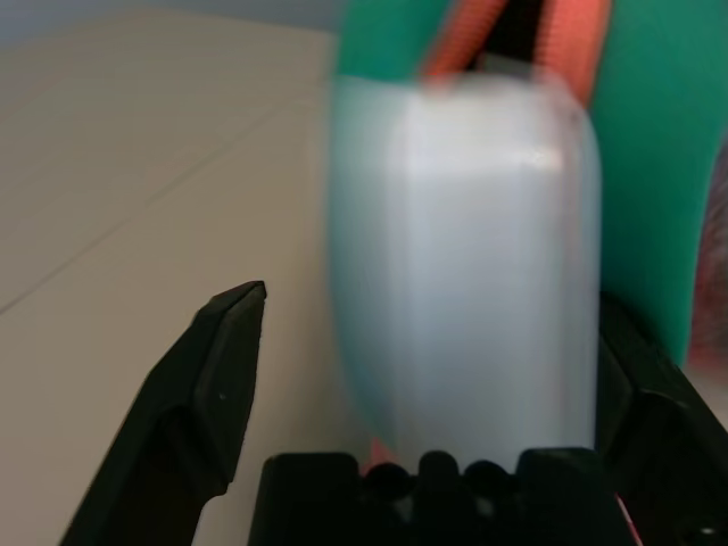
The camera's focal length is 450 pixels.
What's the distance to point [672, 497] from the camera position, in inches? 2.7
Work out how far point [286, 510] is from the camera's viewpoint. Give it in inches. 2.3
Along the viewing direction, how far away is point [306, 513], in inches? 2.3
Estimate how far from the lens point [633, 366] is. Give it in inches. 3.0
